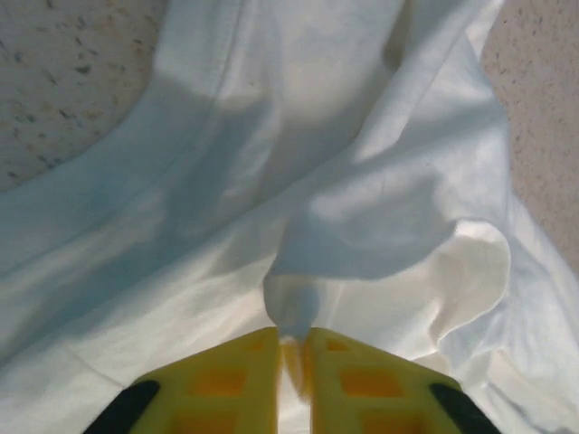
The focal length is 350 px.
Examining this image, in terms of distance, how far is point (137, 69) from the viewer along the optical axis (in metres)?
0.121

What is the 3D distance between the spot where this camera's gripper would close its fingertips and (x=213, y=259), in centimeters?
4.7

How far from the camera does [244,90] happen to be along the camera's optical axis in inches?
5.40

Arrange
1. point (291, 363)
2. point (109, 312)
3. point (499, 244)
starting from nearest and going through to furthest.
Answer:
point (291, 363), point (109, 312), point (499, 244)

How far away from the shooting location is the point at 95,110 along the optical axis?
0.381 feet

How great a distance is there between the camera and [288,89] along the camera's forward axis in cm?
14.6

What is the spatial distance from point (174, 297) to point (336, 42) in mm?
125

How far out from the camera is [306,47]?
5.84 inches

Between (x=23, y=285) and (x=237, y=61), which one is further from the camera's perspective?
(x=237, y=61)

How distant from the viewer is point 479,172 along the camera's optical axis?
167 millimetres

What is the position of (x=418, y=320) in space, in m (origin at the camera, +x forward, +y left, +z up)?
(0.158, -0.058, -0.047)

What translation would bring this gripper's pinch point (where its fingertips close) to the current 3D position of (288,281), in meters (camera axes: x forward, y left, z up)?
(0.010, 0.002, 0.015)

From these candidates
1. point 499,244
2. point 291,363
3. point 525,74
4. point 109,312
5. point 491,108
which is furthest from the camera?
point 525,74

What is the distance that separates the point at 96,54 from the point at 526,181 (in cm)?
28.0

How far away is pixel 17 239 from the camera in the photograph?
109 millimetres

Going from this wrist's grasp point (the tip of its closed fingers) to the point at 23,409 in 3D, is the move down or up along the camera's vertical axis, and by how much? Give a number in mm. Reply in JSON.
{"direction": "down", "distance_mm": 27}

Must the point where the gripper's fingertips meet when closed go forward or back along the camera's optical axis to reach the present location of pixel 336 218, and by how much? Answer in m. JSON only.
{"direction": "forward", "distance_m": 0.043}

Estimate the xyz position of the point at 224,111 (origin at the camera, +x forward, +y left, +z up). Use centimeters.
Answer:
(13.6, 2.5, 4.1)

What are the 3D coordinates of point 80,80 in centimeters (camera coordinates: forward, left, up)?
(11.3, 6.8, 4.4)

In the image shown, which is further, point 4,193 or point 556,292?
point 556,292

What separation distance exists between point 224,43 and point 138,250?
82mm

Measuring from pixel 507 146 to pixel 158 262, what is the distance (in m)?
0.172

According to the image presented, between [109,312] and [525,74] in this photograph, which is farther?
[525,74]

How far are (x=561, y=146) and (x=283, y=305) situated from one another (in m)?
0.297

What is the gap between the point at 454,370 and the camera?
18.4 cm

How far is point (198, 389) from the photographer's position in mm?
69

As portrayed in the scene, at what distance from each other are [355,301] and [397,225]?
0.119 feet
